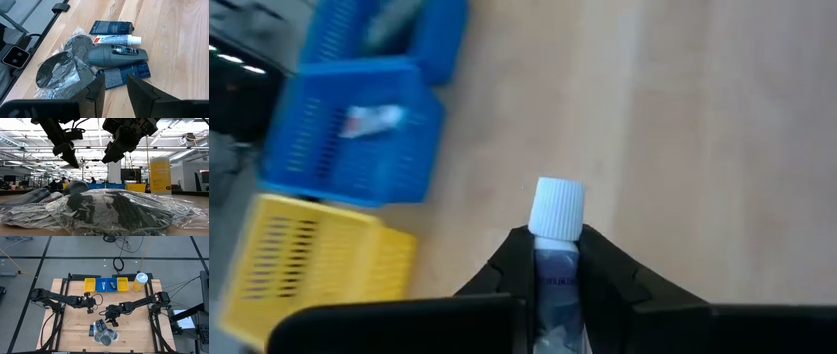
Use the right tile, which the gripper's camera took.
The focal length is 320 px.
So how far away from us is the small white-capped tube at (x=557, y=241) in this picture? Measure in centimeters. Just the number. -> 8.9
So how far away from us is the point at (x=797, y=158) in this picture? Measure in centimeters. Just the number. -> 18.1
So how far away from us is the point at (x=510, y=35) in this picture? Measure in centimeters. Just the number. -> 28.6
So how far away from us is the point at (x=741, y=219) in this picture? Measure in centimeters. Just the number. -> 18.5
So how far away from us is the point at (x=624, y=249) in this picture? Measure in centimeters. Just the number. -> 20.7
